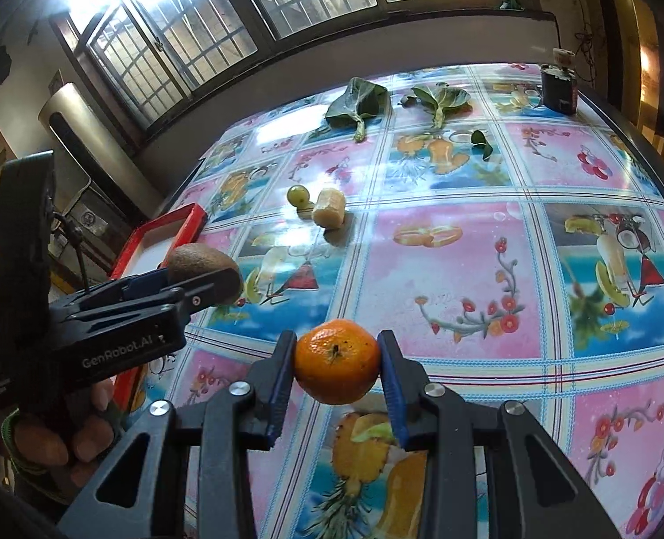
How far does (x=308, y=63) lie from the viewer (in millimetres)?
987

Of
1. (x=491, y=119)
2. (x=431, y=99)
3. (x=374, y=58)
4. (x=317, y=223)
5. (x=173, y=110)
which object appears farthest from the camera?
(x=173, y=110)

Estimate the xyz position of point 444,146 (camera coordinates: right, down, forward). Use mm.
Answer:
(121, -133, 255)

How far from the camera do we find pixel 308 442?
0.461ft

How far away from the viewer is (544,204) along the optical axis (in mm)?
166

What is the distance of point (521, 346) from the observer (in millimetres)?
124

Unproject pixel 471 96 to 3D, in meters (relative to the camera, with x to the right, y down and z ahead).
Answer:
(0.203, -0.255, 0.303)

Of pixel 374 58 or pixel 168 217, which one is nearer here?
pixel 168 217

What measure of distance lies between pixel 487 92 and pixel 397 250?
32.8 centimetres

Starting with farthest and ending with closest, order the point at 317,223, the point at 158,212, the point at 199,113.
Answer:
the point at 199,113 → the point at 158,212 → the point at 317,223

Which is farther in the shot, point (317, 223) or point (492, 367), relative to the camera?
point (317, 223)

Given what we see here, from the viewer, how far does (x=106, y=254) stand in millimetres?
1303

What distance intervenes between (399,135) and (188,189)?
42.8cm

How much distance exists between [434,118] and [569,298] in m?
0.263

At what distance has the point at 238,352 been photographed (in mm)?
202

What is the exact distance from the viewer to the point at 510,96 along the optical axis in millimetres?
276

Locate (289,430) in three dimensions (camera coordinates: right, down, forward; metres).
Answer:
(-0.027, 0.101, 0.149)

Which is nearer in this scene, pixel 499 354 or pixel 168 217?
pixel 499 354

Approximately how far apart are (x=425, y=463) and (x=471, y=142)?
0.939 ft

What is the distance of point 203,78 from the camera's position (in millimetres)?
1298

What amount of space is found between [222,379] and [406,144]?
301mm

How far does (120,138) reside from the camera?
1407 millimetres

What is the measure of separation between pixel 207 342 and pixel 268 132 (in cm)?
41.7
